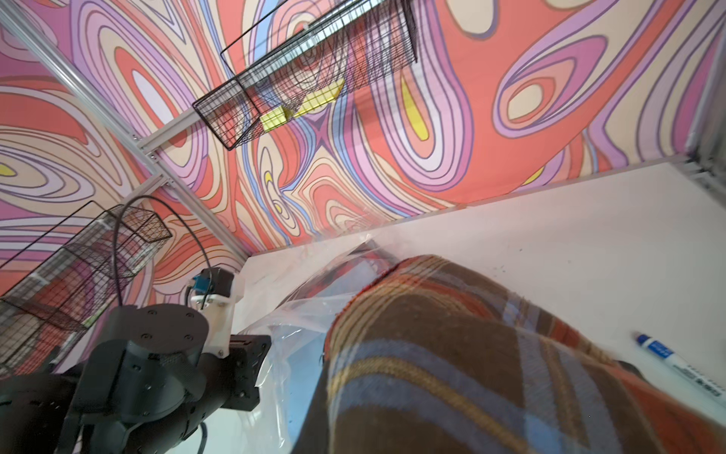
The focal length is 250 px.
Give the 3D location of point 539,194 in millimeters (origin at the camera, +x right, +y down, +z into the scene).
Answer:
(416, -68, 560)

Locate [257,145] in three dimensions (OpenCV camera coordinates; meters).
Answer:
(-0.258, -0.209, 0.701)

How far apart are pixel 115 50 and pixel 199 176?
330 mm

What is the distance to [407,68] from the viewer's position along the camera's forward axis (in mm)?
509

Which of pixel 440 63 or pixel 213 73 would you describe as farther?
pixel 213 73

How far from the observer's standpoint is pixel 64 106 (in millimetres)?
632

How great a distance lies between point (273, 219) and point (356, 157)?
37.9cm

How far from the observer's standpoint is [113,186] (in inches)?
27.18

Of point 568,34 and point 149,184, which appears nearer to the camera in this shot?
point 568,34

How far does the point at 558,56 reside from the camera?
1.463ft

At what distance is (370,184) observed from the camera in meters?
0.70

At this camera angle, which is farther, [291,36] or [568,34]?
[291,36]

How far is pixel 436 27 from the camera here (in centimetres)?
45.8

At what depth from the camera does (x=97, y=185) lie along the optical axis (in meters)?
0.66

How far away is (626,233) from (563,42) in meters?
0.32

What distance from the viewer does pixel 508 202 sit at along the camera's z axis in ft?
1.91

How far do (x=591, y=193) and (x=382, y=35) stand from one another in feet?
1.65
